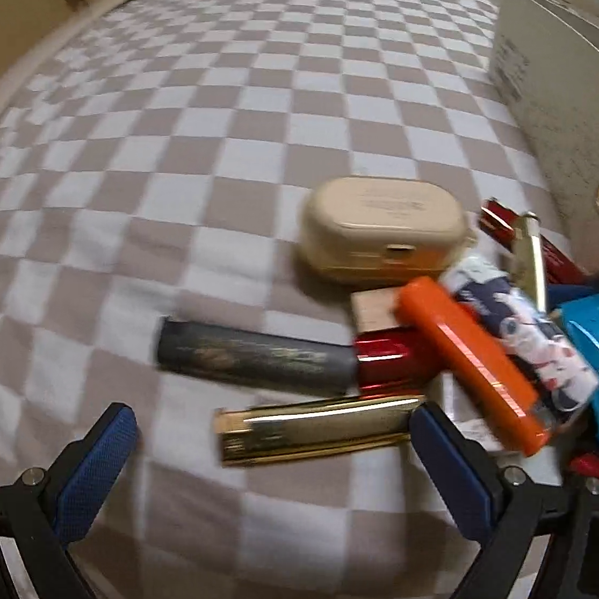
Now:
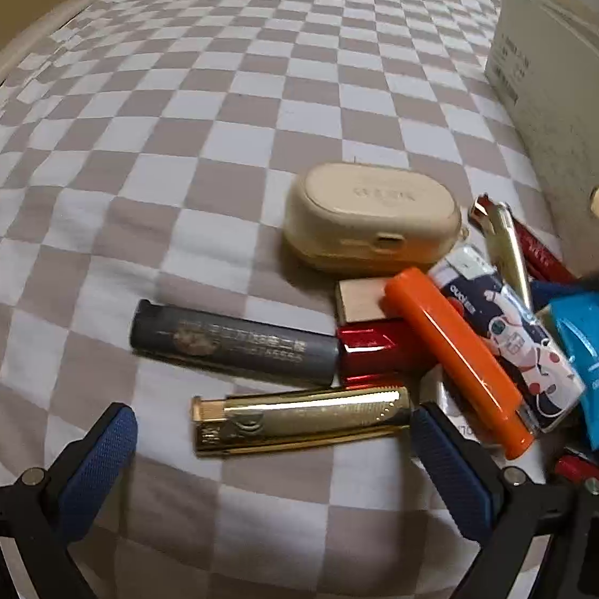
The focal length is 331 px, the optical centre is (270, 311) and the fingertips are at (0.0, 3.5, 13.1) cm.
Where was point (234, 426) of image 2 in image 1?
[258, 436]
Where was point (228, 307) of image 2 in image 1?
[247, 321]
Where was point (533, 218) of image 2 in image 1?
[542, 219]
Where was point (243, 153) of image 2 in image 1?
[255, 170]
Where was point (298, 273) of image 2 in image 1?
[314, 286]
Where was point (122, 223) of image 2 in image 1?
[139, 242]
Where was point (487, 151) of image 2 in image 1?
[493, 153]
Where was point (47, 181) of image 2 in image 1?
[62, 202]
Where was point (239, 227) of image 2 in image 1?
[255, 243]
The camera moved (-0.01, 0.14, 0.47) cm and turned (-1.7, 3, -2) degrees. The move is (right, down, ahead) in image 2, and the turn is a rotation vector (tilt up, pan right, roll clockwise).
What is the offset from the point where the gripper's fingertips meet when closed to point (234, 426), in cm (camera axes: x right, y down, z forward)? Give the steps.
In image 1: (258, 436)
Lens distortion: small
Without the rotation = (258, 436) rotated by (1.7, -3, 2) degrees = (237, 425)
Shift in x = 237 - 234 = 3 px, too small to triangulate
Depth ≈ 11.0 cm
Right of the camera ≈ -1.3 cm
Down from the camera ≈ 4.0 cm
From the fingertips = (right, down, depth) - fingertips = (-1.3, 4.0, 11.0) - (0.0, 3.5, 13.1) = (-1.3, 0.5, -2.1) cm
Would the fingertips close on that exact spot? yes
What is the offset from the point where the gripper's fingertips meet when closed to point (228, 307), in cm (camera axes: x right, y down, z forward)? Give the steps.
In image 1: (247, 321)
Lens distortion: small
Without the rotation = (247, 321) rotated by (1.7, -3, 2) degrees = (229, 310)
Shift in y = 310 - 307 = 3 px, too small to triangulate
Depth ≈ 13.6 cm
Right of the camera = (x - centre x) * depth / focal length = (228 - 270) * 13.6 / 331 = -1.7 cm
Down from the camera = (y - centre y) * depth / focal length = (307 - 311) * 13.6 / 331 = -0.2 cm
From the fingertips = (right, down, depth) - fingertips = (-1.7, -0.2, 13.6) - (0.0, 3.5, 13.1) = (-1.7, -3.7, 0.5) cm
Would the fingertips close on that exact spot? no
